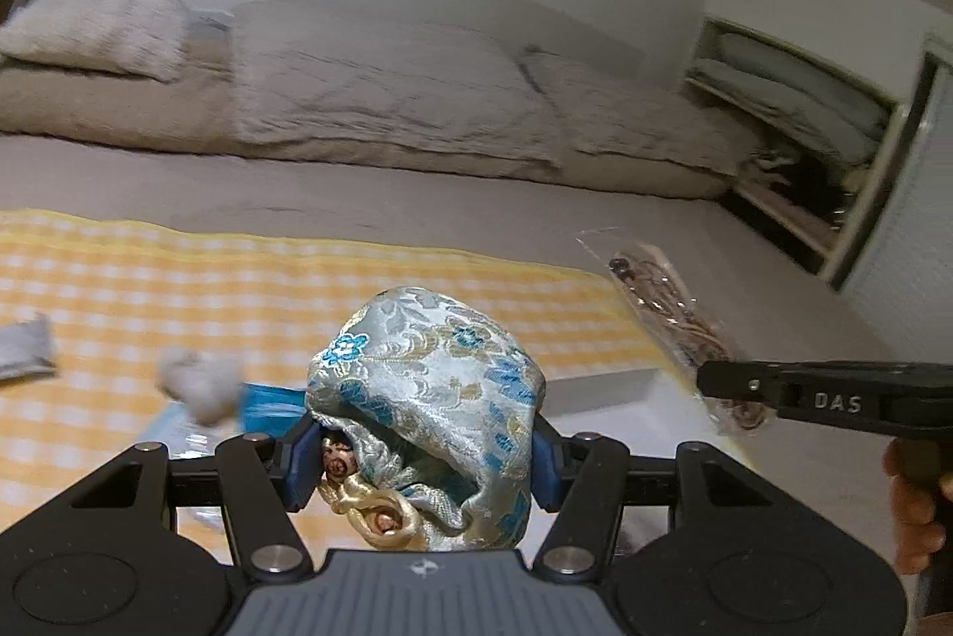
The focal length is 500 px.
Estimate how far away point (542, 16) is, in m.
1.23
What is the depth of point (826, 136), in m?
0.99
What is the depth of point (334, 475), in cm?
12.2
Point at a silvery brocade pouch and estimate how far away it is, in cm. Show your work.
Pixel: (431, 400)
Edges: (311, 415), (533, 422)
Span in the image = sqrt((533 - 311)**2 + (422 - 415)**2) = 222 px
Physical span ~ 5.9 cm
Distance from the camera = focal length * physical span / span in the image = 500 * 5.9 / 222 = 13.3 cm
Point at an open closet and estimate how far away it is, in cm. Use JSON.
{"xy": [808, 115], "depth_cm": 104.0}
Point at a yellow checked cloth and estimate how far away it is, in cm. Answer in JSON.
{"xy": [160, 294], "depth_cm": 45.8}
